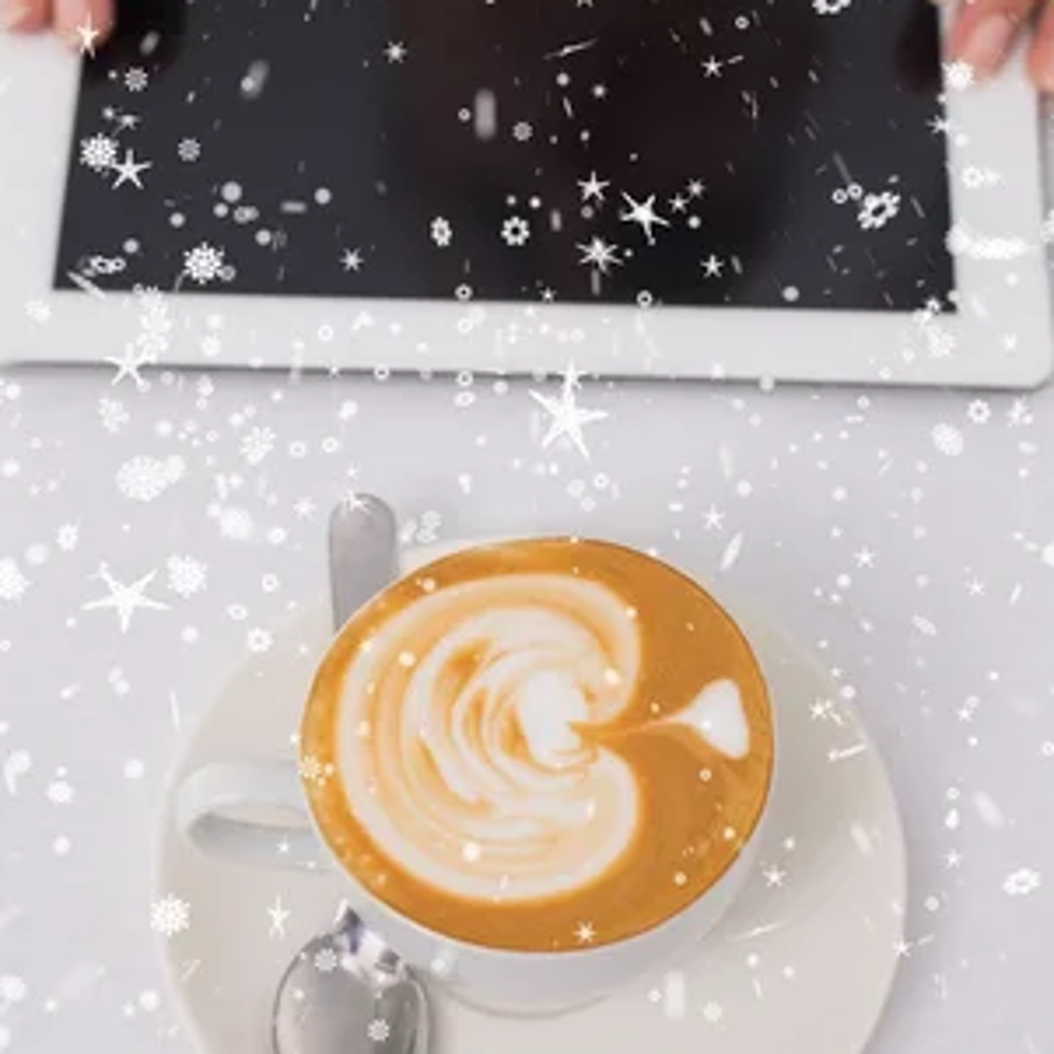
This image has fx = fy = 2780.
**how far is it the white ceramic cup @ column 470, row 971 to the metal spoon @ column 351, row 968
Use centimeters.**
My estimate is 5 cm.

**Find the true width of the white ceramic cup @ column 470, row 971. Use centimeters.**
That'd be about 10 cm.

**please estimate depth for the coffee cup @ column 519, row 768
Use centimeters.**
Its depth is about 54 cm.

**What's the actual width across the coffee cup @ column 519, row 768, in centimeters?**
It's about 9 cm across.

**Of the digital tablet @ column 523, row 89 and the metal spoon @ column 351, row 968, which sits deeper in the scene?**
Looks like the digital tablet.

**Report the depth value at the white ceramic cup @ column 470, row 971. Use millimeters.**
534 mm or so.

